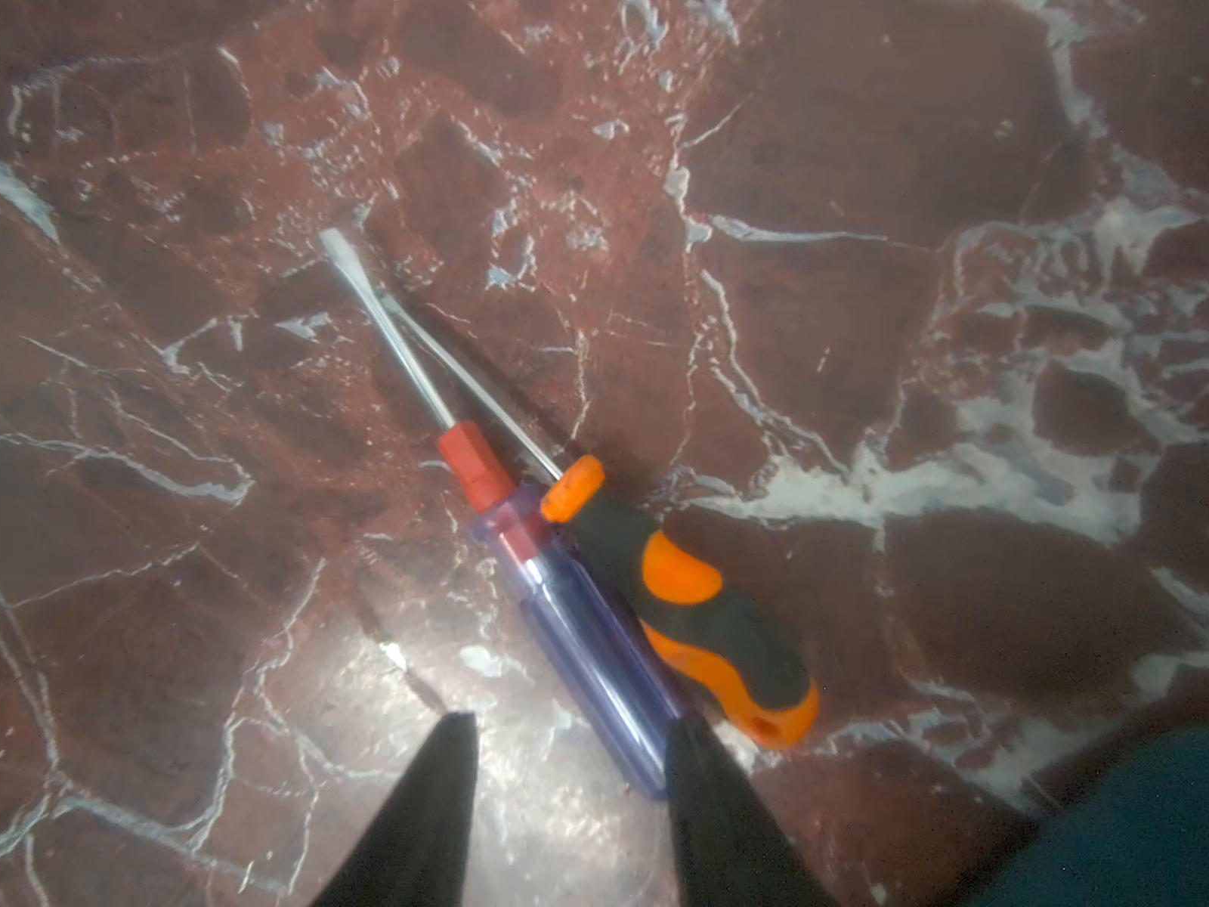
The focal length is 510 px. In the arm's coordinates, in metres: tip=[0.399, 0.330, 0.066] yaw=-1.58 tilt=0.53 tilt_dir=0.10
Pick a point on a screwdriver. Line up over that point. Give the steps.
Screwdriver: pixel (589, 634)
Going straight down, the gripper lands at: (580, 674)
Error right in the picture ~ 0.002 m
Error up in the picture ~ 0.009 m
Picture right, in the arm's axes = (cos(yaw), sin(yaw)) = (cos(-1.58), sin(-1.58)) = (-0.009, -1.000)
Picture up, in the arm's axes = (-sin(yaw), cos(yaw)) = (1.000, -0.009)
Move = error right * picture right + error up * picture up = 0.002 * (-0.009, -1.000) + 0.009 * (1.000, -0.009) = (0.009, -0.002) m
Target = tip + move = (0.399, 0.330) + (0.009, -0.002) = (0.408, 0.328) m
Distance to move = sqrt(0.009**2 + (-0.002)**2) = 0.009 m
Lined up to begin with (within 0.02 m)? 0.009 < 0.02, so yes
